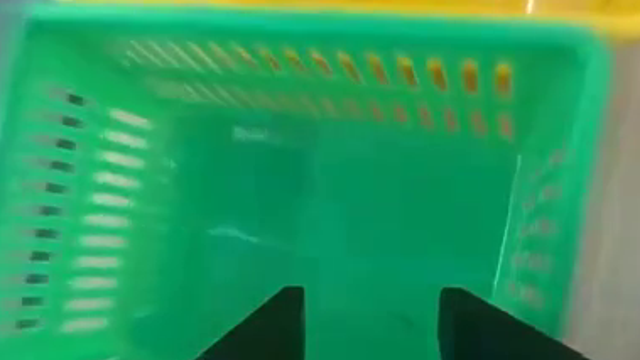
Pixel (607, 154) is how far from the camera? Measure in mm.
The depth is 291 mm.
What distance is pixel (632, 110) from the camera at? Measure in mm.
290 mm.
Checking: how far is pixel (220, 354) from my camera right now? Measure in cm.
It's 7.3 cm away.
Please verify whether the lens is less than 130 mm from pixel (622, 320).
no
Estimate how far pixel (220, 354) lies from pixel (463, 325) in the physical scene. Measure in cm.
Looks like 4.0 cm.
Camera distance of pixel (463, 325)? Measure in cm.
It's about 8.8 cm away.
